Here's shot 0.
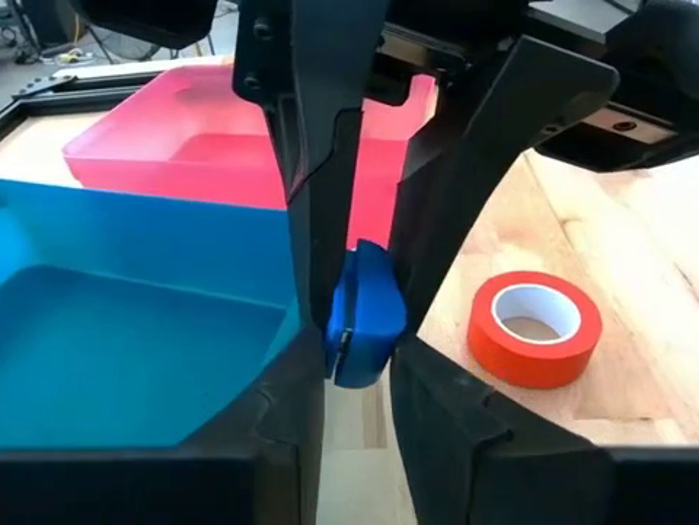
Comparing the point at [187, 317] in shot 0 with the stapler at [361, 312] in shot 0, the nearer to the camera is the stapler at [361, 312] in shot 0.
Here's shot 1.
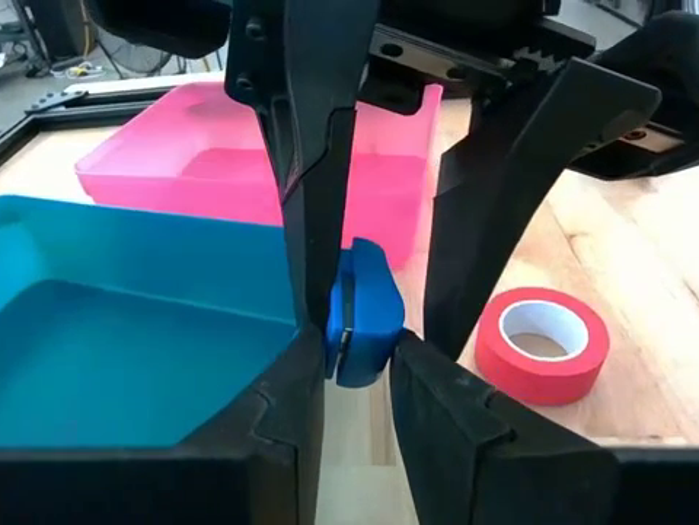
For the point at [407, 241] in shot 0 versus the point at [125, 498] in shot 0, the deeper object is the point at [407, 241] in shot 0.
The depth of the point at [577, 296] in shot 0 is 0.256 meters.
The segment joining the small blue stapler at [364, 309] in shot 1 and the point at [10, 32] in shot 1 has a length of 4.867 meters.
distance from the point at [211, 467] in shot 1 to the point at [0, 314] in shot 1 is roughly 0.354 meters
